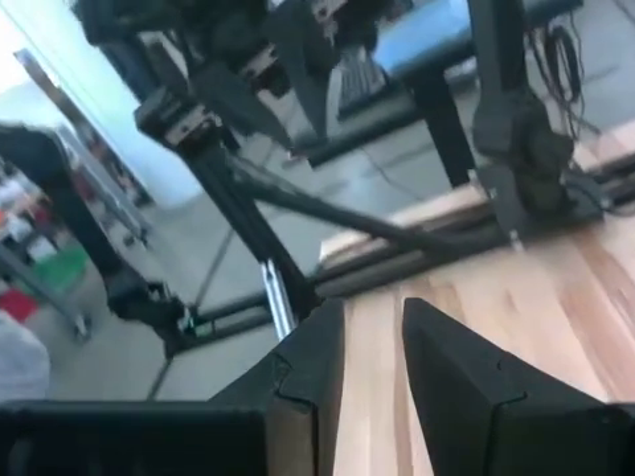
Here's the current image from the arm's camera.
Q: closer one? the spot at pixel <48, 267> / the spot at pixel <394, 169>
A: the spot at pixel <394, 169>
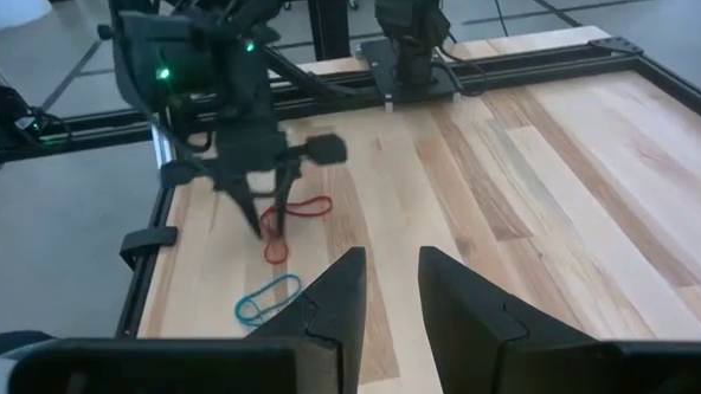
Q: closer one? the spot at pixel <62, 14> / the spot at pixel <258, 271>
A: the spot at pixel <258, 271>
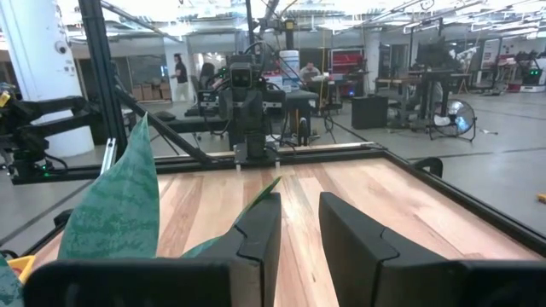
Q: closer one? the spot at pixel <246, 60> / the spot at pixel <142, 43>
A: the spot at pixel <246, 60>
